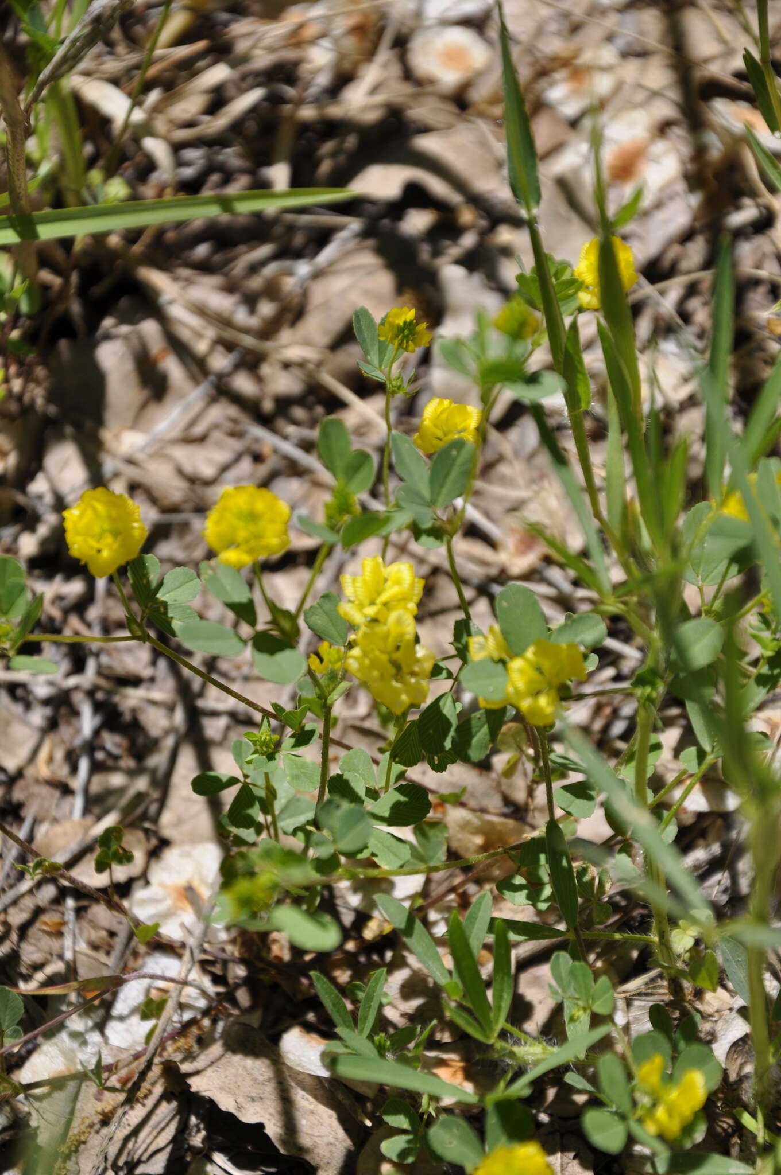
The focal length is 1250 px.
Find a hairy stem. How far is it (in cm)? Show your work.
Pixel: (325, 753)
Edges: (315, 811), (327, 703)
Size in the image = sqrt((327 - 315)^2 + (811 - 703)^2) = 109 px
Physical size ≈ 1.7 cm
Depth = focal length * physical size / size in the image = 1250 * 1.7 / 109 = 19.5 cm
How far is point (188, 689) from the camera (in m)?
0.297
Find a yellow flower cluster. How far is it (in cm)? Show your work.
Pixel: (387, 633)
Edges: (373, 556), (401, 714)
Size in the image = sqrt((401 - 373)^2 + (714 - 556)^2) = 160 px
Physical size ≈ 2.3 cm
Depth = focal length * physical size / size in the image = 1250 * 2.3 / 160 = 18.0 cm
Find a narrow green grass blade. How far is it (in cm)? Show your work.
Pixel: (719, 370)
Edges: (712, 497), (726, 241)
Size in the image = sqrt((726 - 712)^2 + (497 - 241)^2) = 256 px
Physical size ≈ 3.8 cm
Depth = focal length * physical size / size in the image = 1250 * 3.8 / 256 = 18.6 cm
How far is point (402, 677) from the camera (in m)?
0.182
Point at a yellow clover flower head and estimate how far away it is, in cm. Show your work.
Pixel: (392, 662)
Edges: (377, 622), (408, 707)
Size in the image = sqrt((408 - 377)^2 + (707 - 622)^2) = 90 px
Physical size ≈ 1.3 cm
Depth = focal length * physical size / size in the image = 1250 * 1.3 / 90 = 18.1 cm
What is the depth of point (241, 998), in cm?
25.3
